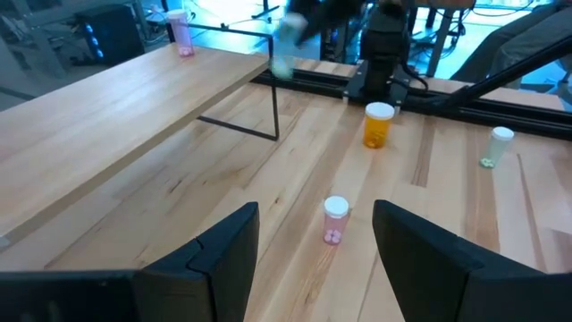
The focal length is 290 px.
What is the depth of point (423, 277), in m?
0.073
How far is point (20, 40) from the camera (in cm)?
282.3
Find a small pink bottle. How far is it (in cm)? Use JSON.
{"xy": [336, 205], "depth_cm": 32.2}
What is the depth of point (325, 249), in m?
0.350
